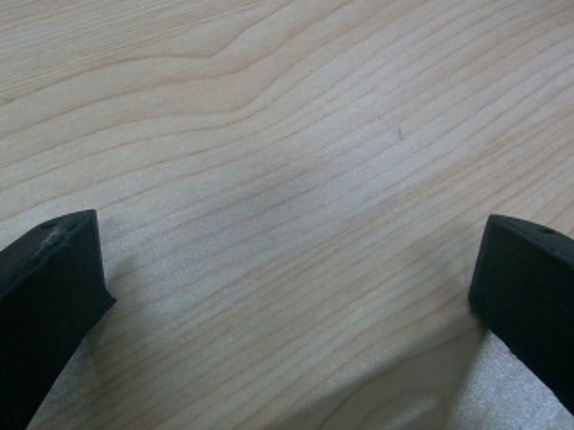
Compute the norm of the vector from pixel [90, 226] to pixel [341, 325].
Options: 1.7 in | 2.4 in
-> 2.4 in
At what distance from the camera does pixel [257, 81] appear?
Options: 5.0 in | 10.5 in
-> 5.0 in
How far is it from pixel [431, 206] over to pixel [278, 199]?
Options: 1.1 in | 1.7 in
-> 1.7 in
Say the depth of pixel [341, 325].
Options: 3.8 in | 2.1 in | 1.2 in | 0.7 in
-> 3.8 in
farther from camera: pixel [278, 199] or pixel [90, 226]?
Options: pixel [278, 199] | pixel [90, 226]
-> pixel [278, 199]
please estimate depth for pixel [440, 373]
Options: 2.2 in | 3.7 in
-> 3.7 in
